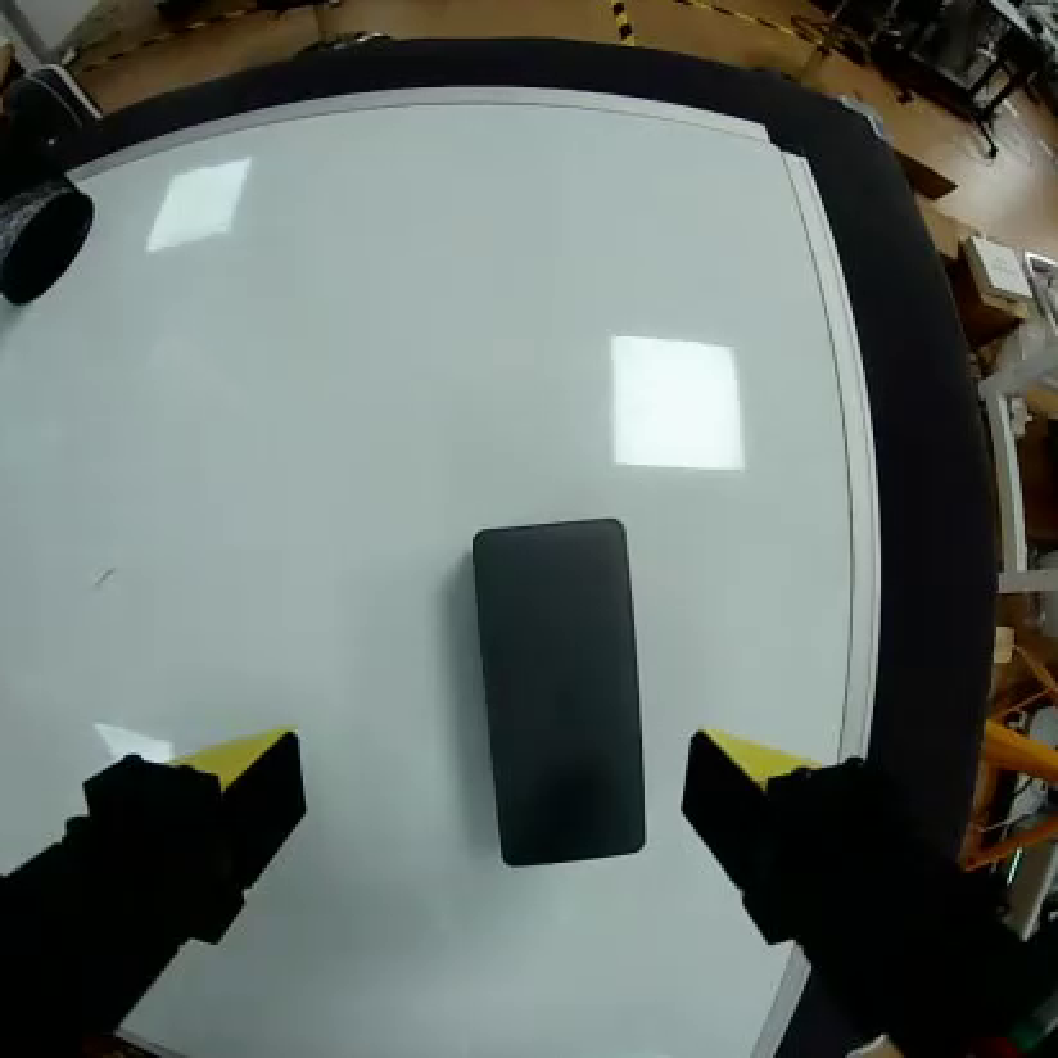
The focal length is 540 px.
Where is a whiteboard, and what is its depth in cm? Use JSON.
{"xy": [347, 389], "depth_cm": 20.4}
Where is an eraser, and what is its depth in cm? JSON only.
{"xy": [555, 625], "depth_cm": 15.4}
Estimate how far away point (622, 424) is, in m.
0.200
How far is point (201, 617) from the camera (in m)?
0.199
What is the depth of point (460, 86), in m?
0.221
